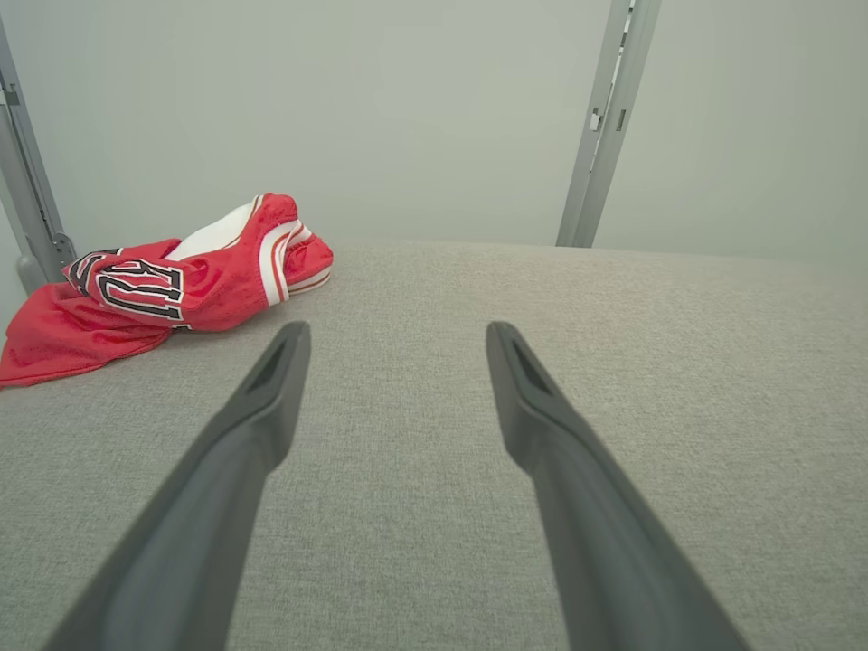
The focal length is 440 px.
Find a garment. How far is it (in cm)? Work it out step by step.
Pixel: (197, 281)
Opposite edges: (6, 342), (317, 237)
Apparent span = sqrt((317 - 6)^2 + (342 - 237)^2) = 328 px
Real span ≈ 26.4 cm
Depth = focal length * real span / apparent span = 440 * 26.4 / 328 = 35.4 cm
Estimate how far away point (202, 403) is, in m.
0.286
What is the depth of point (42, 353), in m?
0.320
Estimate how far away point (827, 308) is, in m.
0.412
